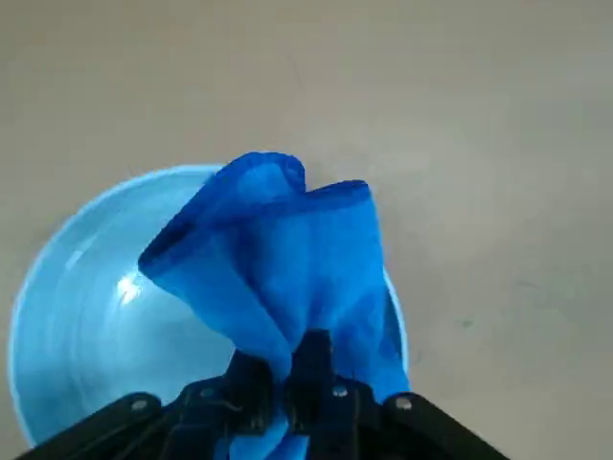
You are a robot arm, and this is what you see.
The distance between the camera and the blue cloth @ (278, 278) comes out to 13.1 cm.
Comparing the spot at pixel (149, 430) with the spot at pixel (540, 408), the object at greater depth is the spot at pixel (540, 408).
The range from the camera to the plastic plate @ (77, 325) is 20.0 cm.
